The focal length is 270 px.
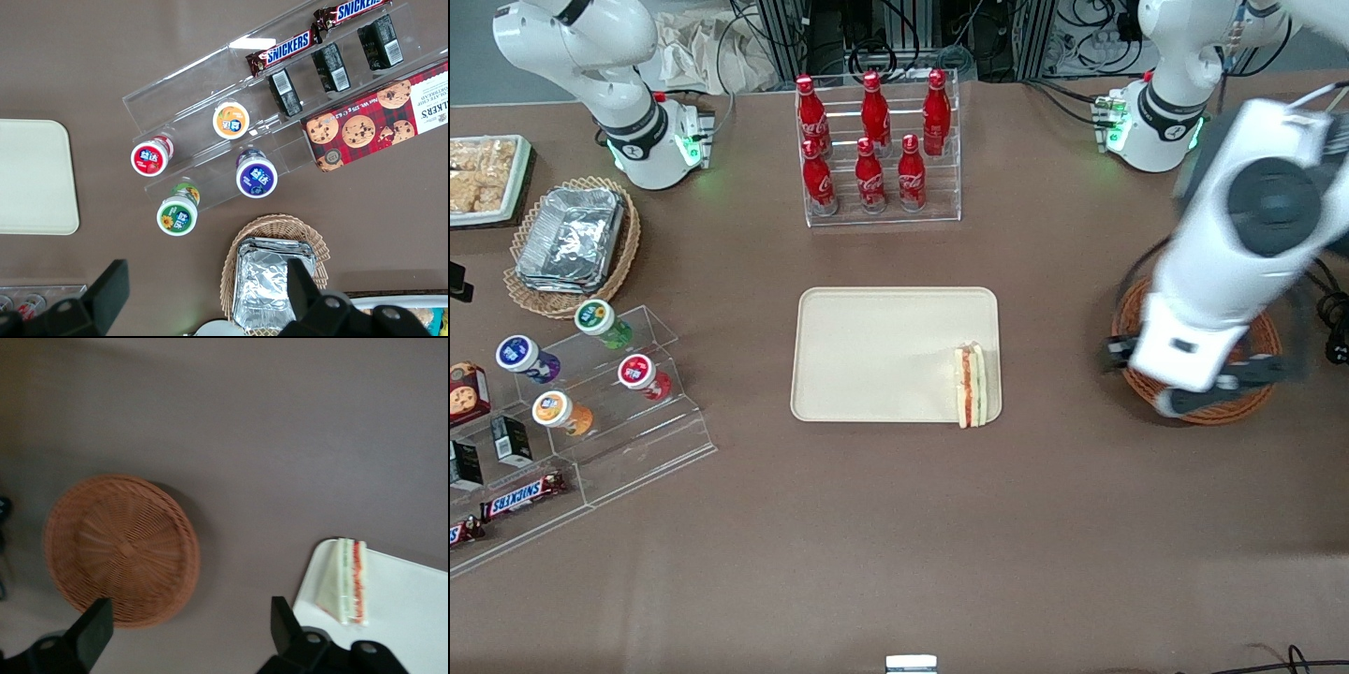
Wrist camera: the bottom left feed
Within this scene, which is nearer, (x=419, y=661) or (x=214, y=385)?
(x=214, y=385)

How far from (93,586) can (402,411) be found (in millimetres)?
656

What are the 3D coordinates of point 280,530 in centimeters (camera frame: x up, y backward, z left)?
(-3.8, -50.9, -10.2)

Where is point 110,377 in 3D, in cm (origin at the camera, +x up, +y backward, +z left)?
(24.1, -49.1, 21.1)

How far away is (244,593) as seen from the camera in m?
0.536

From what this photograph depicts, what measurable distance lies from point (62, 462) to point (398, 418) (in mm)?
621

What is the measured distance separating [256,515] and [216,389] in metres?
0.237

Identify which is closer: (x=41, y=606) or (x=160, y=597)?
(x=160, y=597)

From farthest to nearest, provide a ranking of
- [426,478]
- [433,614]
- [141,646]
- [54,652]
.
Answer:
[141,646] → [433,614] → [426,478] → [54,652]

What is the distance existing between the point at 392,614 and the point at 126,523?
0.537 meters

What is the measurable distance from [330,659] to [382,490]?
45.9cm

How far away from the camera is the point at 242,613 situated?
0.544m

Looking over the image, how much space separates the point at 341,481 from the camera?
48.4cm

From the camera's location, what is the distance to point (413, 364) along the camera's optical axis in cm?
44.3

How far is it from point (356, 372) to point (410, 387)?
0.092 meters

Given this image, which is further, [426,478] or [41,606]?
[41,606]

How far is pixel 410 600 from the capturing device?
0.506m

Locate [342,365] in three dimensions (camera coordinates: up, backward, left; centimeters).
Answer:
(24.2, -45.3, -19.6)

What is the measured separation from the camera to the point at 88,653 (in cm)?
11.9

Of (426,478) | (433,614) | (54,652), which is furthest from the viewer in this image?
(433,614)

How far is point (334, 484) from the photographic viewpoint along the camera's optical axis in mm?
486

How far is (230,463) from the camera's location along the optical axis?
497mm

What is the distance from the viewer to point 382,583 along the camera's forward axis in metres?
0.506
